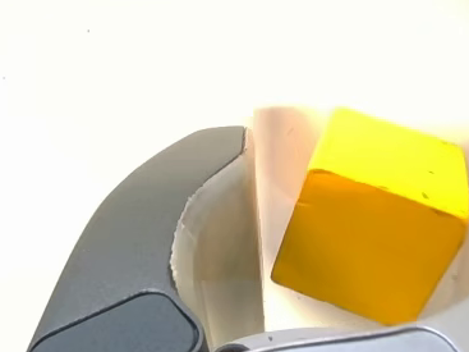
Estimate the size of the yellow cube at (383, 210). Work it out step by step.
Actual span ≈ 5.3 cm
Endpoints: (348, 309), (412, 129)
Span in the image = √((412 - 348)² + (309 - 129)²) = 191 px
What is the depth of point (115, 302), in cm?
7.3
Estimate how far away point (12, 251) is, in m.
0.23
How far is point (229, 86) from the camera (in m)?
0.16
